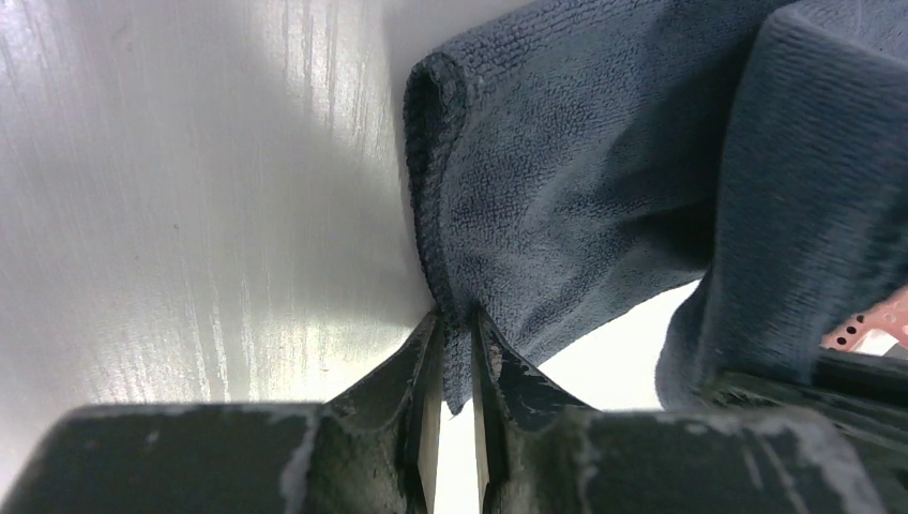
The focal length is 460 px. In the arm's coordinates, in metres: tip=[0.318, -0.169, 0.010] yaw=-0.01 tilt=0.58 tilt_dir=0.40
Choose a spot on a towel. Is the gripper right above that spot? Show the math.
Towel: pixel (651, 149)
Spot straight below the gripper: (450, 310)
Gap right in the image ~ 0.076 m
Gap up in the image ~ 0.041 m
Image right, in the arm's axes = (cos(yaw), sin(yaw)) = (cos(-0.01), sin(-0.01)) = (1.000, -0.010)
Image up, in the arm's axes = (-sin(yaw), cos(yaw)) = (0.010, 1.000)
Move = gap right * image right + gap up * image up = 0.076 * (1.000, -0.010) + 0.041 * (0.010, 1.000) = (0.076, 0.040) m
New position = tip + move = (0.318, -0.169) + (0.076, 0.040) = (0.394, -0.129) m
Length of the move = sqrt(0.076**2 + 0.040**2) = 0.086 m
Lined up (within 0.02 m)? 0.086 >= 0.02, so no
